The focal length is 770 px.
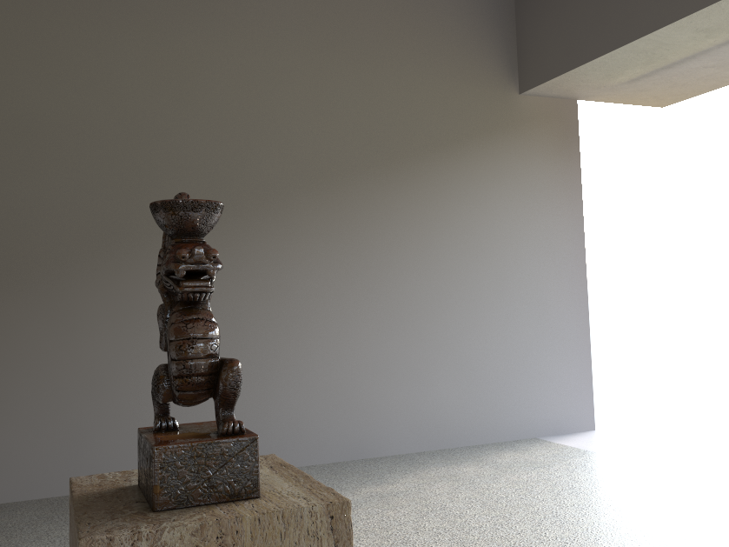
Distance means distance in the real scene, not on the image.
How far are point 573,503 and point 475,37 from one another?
3090 millimetres

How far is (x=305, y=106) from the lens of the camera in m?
4.62

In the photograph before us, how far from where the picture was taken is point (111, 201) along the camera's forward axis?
418cm

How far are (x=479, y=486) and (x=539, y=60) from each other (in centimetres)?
276

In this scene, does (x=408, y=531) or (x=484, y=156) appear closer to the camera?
(x=408, y=531)

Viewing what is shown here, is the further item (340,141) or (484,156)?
(484,156)

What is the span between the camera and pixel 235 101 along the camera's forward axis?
4.46 metres

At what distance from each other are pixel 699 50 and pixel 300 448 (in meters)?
3.26

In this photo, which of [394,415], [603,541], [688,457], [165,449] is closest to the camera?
[165,449]

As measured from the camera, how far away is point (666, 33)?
4.05m

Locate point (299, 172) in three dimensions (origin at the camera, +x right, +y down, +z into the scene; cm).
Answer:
(-39, -60, 459)

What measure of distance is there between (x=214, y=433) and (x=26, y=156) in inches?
140

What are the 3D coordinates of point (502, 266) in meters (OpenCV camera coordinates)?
(0.92, -0.05, 5.09)

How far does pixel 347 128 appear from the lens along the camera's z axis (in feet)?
15.5

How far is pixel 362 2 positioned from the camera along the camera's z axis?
15.7 ft

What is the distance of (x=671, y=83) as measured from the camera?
5042 mm

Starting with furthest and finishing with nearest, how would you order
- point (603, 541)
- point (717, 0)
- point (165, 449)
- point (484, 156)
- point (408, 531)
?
point (484, 156), point (717, 0), point (408, 531), point (603, 541), point (165, 449)

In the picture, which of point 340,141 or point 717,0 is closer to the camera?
point 717,0

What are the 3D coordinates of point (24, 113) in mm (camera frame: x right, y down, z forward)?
(-1765, -832, 4033)

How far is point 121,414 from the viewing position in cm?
414

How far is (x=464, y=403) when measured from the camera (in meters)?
4.93

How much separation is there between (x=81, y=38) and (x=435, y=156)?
219cm

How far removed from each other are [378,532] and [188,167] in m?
2.28
